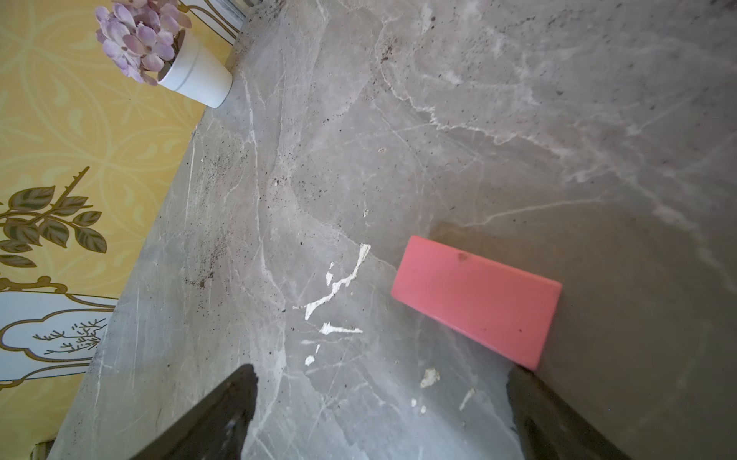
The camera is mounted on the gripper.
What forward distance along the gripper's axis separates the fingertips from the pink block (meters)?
0.009
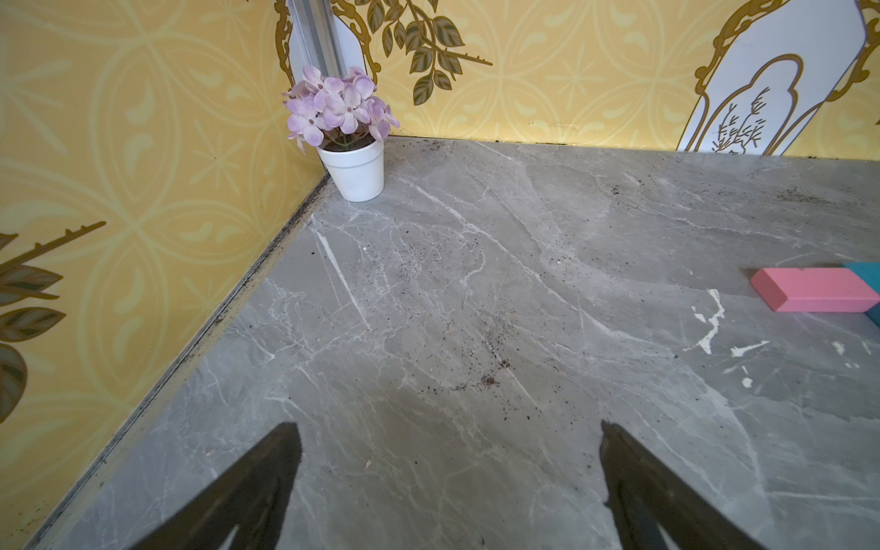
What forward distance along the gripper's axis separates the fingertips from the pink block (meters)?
0.120
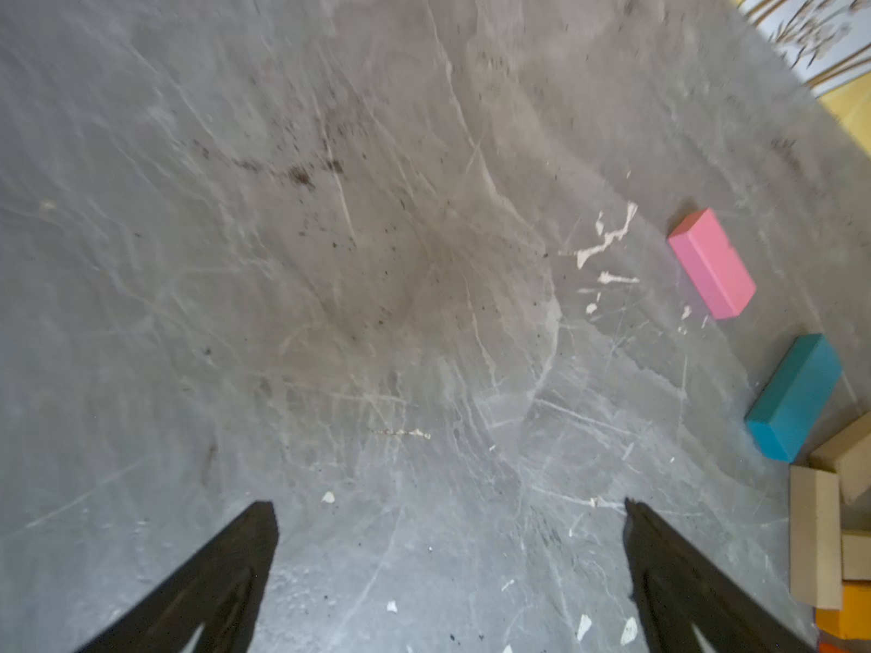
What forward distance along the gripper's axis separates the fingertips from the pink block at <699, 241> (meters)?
0.153
